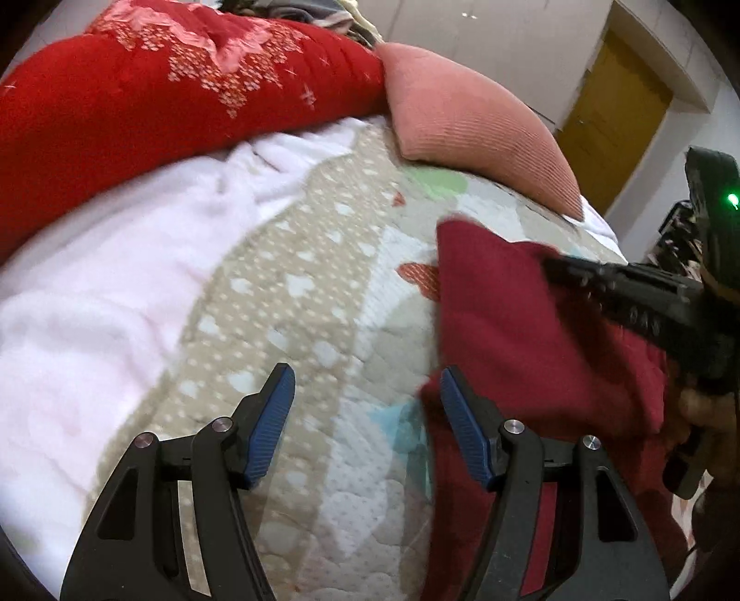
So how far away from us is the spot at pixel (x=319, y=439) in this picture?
approximately 11.8 cm
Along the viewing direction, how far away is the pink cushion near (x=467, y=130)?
approximately 31.0 cm
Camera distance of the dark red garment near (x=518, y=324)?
approximately 17.3 cm
